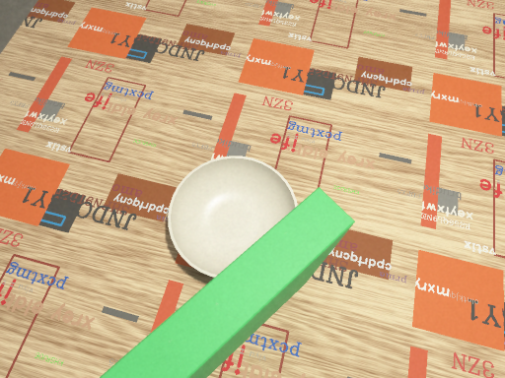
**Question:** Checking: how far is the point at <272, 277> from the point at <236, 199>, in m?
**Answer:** 0.264

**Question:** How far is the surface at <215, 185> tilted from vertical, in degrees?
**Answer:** 49

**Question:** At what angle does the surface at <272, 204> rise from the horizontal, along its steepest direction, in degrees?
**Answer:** 39

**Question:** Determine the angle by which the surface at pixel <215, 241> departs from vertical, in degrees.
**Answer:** 87

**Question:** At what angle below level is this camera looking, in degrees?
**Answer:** 67

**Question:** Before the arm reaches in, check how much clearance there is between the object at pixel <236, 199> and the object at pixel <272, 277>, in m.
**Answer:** 0.005

